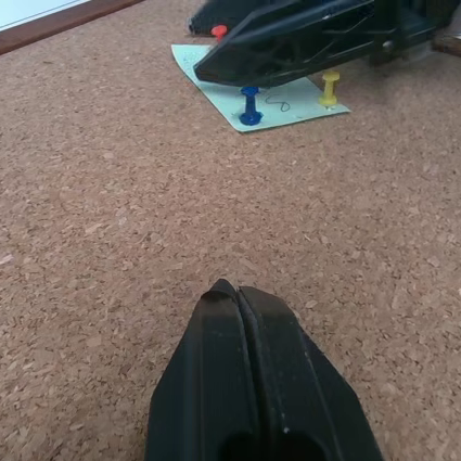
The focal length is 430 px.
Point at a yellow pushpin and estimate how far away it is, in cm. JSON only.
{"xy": [330, 89], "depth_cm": 17.3}
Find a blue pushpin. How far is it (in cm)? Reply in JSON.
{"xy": [251, 105], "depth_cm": 16.1}
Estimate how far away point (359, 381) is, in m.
0.097
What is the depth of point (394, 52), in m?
0.172
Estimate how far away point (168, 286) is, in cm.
11.1
